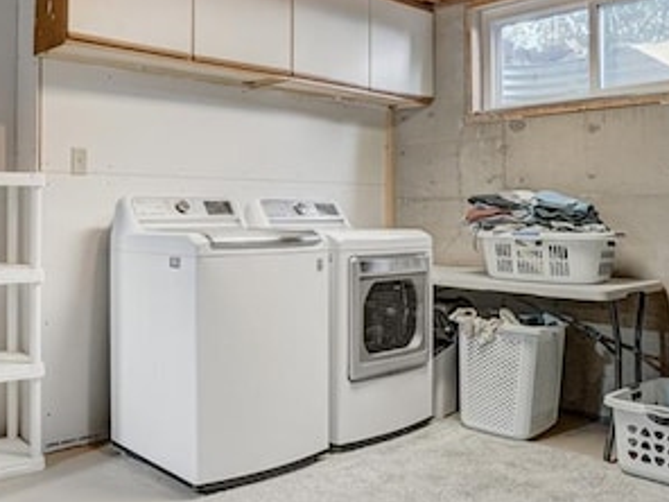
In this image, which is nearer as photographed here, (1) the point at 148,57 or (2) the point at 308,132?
(1) the point at 148,57

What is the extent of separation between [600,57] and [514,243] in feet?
3.89

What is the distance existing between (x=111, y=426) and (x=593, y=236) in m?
2.29

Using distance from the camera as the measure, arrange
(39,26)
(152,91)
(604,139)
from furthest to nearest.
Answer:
(604,139), (152,91), (39,26)

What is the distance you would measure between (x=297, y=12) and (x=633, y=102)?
1.72 metres

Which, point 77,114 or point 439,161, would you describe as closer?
point 77,114

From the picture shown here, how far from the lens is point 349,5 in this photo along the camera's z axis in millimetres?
3782

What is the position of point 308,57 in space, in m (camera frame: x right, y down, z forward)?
(-0.15, -0.99, 3.52)

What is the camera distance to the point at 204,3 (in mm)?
2996

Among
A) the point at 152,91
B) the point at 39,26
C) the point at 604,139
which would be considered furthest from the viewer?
the point at 604,139

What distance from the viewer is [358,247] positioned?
10.3ft

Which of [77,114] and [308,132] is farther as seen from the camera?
[308,132]

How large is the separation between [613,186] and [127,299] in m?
2.52

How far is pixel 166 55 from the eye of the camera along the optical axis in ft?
9.40

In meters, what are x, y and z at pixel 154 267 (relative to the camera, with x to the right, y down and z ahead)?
(-0.72, 0.07, 2.70)

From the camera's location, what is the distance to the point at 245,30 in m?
3.18

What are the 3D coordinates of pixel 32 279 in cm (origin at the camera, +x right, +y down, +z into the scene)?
(-120, 12, 259)

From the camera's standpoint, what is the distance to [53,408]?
115 inches

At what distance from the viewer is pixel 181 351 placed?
259 cm

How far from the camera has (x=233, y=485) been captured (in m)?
2.66

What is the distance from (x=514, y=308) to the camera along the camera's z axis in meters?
4.12

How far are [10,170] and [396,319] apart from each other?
1917mm

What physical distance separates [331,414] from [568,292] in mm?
1135
